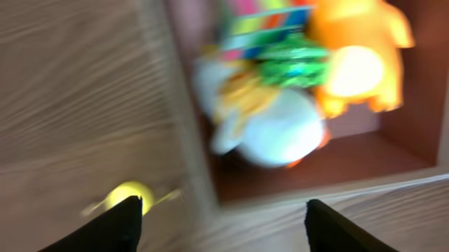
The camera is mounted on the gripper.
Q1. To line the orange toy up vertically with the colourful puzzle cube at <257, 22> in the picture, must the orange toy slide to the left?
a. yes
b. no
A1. a

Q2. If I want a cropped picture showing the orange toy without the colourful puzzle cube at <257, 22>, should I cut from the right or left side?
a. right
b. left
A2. b

